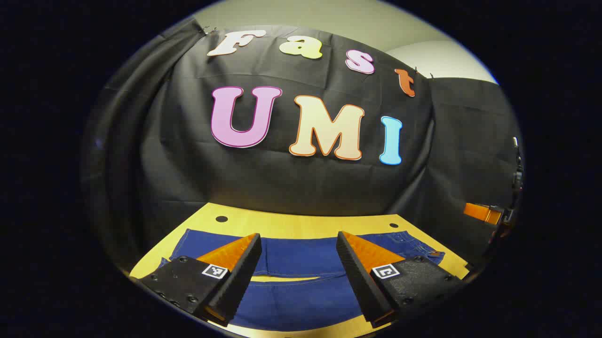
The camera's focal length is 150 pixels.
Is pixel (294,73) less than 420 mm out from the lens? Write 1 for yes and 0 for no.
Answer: 0
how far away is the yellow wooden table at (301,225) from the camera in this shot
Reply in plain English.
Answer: The depth is 661 mm.
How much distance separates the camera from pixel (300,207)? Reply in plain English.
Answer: It's about 739 mm away.
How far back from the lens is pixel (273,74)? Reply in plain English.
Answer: About 539 mm from the camera.
